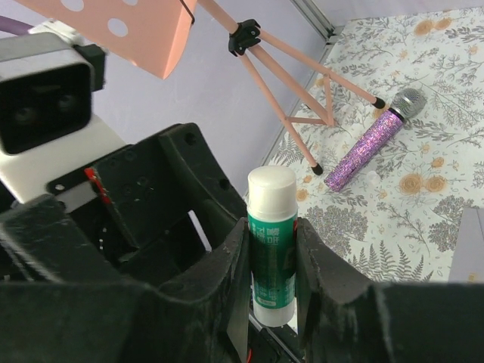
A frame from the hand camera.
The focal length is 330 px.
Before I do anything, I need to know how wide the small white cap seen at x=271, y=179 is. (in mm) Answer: 16 millimetres.
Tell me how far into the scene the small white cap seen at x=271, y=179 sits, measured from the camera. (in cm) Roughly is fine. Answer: 12 centimetres.
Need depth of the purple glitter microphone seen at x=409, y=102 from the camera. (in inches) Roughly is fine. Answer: 23 inches.
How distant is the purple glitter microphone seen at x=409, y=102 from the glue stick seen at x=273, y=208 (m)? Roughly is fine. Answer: 0.55 metres.
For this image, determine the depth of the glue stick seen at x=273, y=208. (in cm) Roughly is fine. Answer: 12 centimetres.
